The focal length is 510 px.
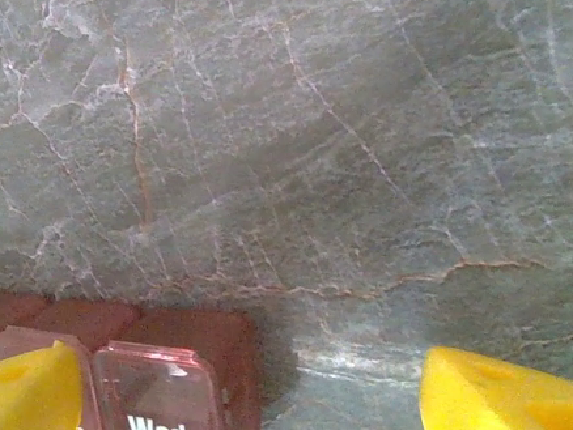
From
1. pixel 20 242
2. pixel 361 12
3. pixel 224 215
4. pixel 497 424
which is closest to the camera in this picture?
pixel 497 424

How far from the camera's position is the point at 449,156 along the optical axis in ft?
0.311

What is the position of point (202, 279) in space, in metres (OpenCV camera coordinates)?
(-0.020, 0.015, 0.119)

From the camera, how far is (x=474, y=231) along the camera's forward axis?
0.097m

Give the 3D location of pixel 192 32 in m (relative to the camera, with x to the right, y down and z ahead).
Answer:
(-0.019, -0.038, 0.102)

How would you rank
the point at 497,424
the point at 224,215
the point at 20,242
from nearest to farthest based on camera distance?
1. the point at 497,424
2. the point at 224,215
3. the point at 20,242

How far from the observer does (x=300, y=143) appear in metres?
0.102

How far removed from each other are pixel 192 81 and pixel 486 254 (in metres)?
0.067

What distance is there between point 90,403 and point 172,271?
33mm

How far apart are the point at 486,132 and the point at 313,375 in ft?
0.208

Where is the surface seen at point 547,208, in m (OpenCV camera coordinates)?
(0.045, -0.001, 0.092)

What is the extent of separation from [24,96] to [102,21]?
30 millimetres

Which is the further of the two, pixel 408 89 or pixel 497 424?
pixel 408 89

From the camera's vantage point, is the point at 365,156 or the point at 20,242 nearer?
the point at 365,156

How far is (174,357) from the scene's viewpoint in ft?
0.326

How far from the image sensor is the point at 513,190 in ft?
0.306

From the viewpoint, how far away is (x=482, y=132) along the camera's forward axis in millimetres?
92

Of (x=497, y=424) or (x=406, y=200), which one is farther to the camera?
(x=406, y=200)

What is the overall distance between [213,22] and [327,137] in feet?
0.107

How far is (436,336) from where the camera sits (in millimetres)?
106

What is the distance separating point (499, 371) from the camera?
84 mm

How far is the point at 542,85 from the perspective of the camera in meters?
0.087

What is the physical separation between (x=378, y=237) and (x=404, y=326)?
0.019m
